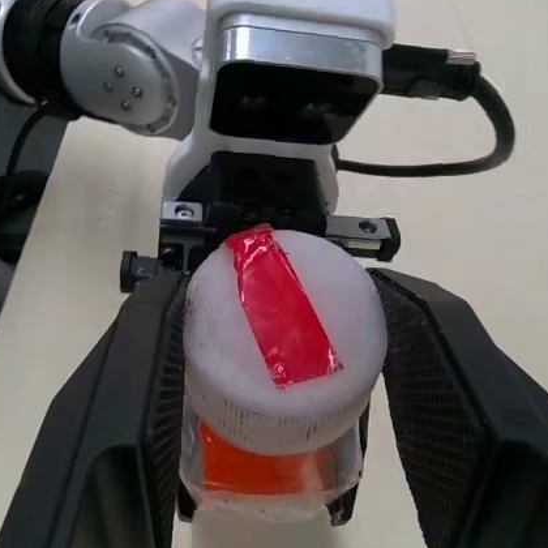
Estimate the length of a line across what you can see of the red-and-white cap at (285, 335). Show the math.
Actual size ≈ 4.1 cm
Edges: (285, 231), (285, 453)
Size in pixels = 453 - 231 = 222 px
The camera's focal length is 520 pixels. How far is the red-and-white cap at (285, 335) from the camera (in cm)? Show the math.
Distance = focal length * actual size / size in pixels = 520 * 4.1 / 222 = 9.6 cm
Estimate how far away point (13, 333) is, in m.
0.289
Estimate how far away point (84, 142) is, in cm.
38.7
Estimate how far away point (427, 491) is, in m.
0.073
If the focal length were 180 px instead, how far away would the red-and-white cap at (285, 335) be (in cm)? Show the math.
Distance = focal length * actual size / size in pixels = 180 * 4.1 / 222 = 3.3 cm
